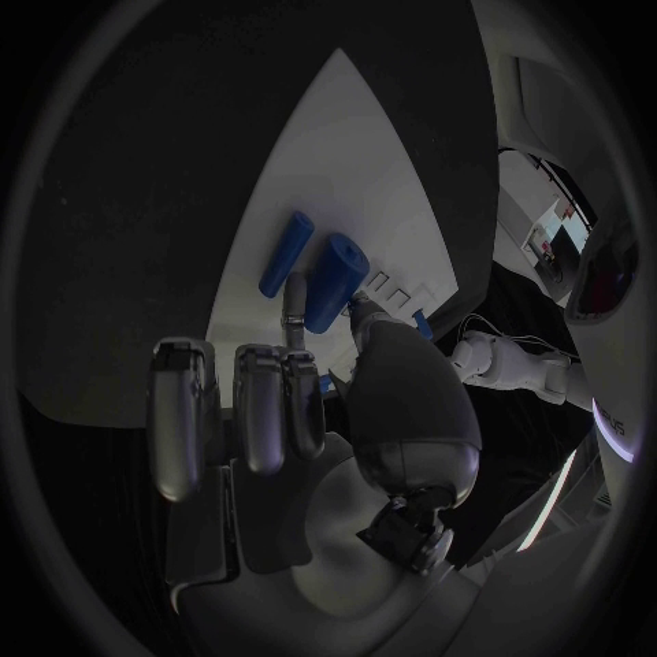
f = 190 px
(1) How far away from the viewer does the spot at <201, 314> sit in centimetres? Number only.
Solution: 13.4
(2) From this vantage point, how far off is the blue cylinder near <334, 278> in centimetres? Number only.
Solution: 11.5
